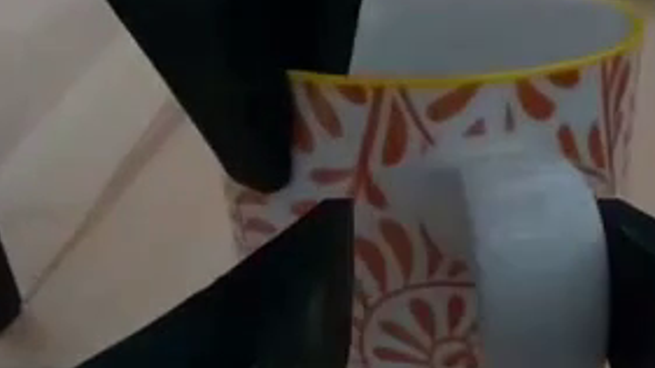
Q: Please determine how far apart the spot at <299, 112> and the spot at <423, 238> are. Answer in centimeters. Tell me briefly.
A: The 3D distance between the spot at <299, 112> and the spot at <423, 238> comes to 2.7 cm.
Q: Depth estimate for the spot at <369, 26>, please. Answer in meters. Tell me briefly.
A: Relative to the camera, the spot at <369, 26> sits at a depth of 0.161 m.
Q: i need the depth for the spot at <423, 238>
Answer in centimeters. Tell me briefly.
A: Along the camera's viewing axis, the spot at <423, 238> is 11.4 cm out.
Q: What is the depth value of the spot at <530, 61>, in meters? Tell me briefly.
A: The spot at <530, 61> has a depth from the camera of 0.154 m.
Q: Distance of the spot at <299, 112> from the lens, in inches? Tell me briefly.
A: The z-distance from the camera to the spot at <299, 112> is 4.6 in.
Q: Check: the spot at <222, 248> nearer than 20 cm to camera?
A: no
